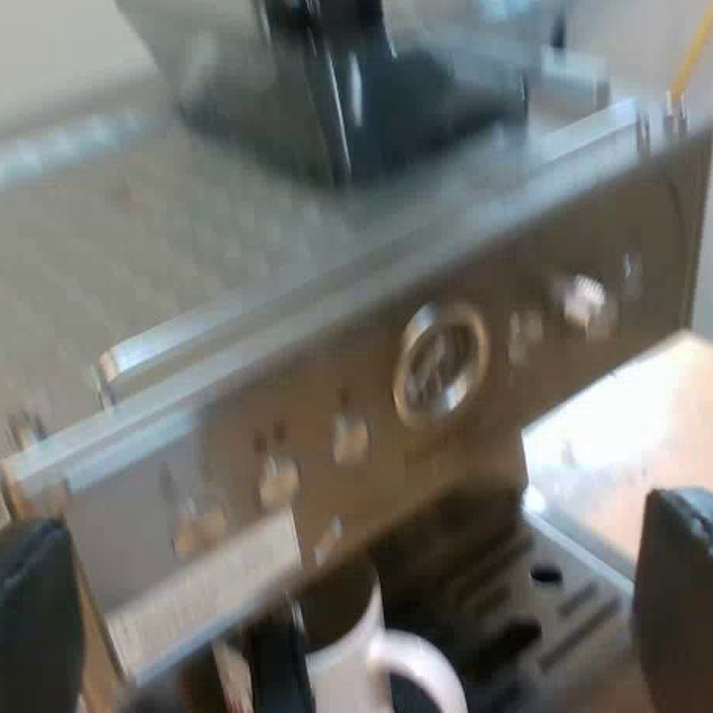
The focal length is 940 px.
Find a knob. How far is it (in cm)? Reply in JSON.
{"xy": [582, 298], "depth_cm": 36.6}
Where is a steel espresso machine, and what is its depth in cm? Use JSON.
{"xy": [242, 314], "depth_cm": 29.5}
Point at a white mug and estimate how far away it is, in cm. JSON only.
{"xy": [353, 654], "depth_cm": 41.1}
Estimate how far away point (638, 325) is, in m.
0.405
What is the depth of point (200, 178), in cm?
38.8
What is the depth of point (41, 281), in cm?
33.0
